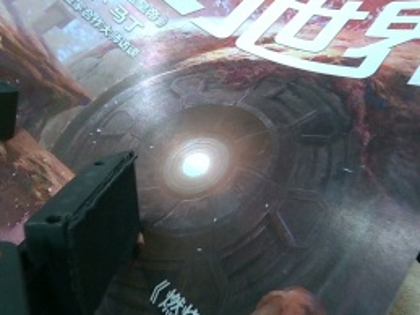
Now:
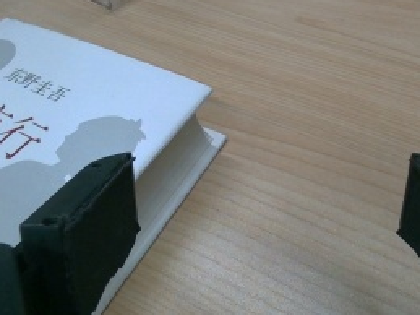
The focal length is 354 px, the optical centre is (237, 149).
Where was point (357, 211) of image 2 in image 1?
out of view
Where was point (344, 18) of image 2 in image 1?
out of view
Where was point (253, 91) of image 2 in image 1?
out of view
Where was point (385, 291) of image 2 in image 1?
out of view
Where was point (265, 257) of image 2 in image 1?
out of view
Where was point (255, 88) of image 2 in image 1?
out of view
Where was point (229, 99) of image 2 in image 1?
out of view
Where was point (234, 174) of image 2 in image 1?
out of view
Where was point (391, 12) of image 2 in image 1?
out of view
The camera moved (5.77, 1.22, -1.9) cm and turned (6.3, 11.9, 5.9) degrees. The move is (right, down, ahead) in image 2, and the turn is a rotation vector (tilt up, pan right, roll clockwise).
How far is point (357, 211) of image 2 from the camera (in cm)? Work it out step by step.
Match in image 1: out of view, so can't triangulate
Depth: about 14.7 cm
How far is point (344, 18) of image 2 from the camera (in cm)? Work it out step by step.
Match in image 1: out of view, so can't triangulate
Depth: about 23.3 cm
